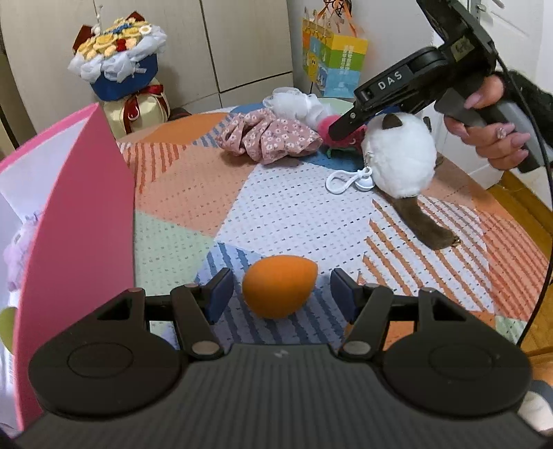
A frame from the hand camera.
Not the length, the width: how wide is the orange sponge, in cm? No need to be exact. Say it as you would aloud.
Four centimetres.

Which is nearest the camera out of the orange sponge and the floral cloth?
The orange sponge.

How far would I have to move to get from the patchwork table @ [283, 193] to the floral cloth @ [266, 137] in a straight line, in cm? No need to be exact. Say it as you would aloud.
Five centimetres.

How far into the scene is the patchwork table, counting from the camera, in cm? No need to be exact. Say it as you would aloud.
Twenty-four centimetres.

